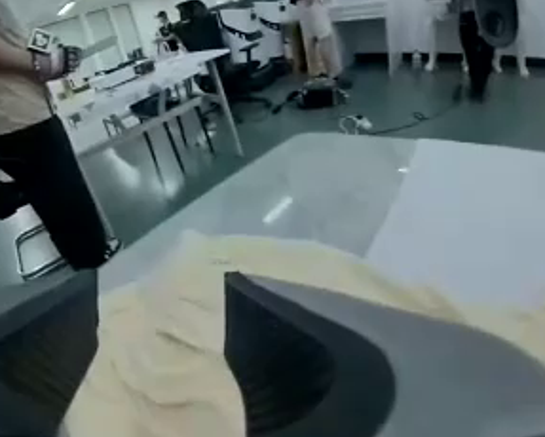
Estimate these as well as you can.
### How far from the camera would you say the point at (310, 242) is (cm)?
30.5

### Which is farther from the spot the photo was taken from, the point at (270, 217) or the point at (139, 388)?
point at (270, 217)

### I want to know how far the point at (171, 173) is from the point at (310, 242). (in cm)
181.4

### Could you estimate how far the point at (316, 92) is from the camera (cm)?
239.2

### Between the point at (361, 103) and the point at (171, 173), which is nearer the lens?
point at (171, 173)

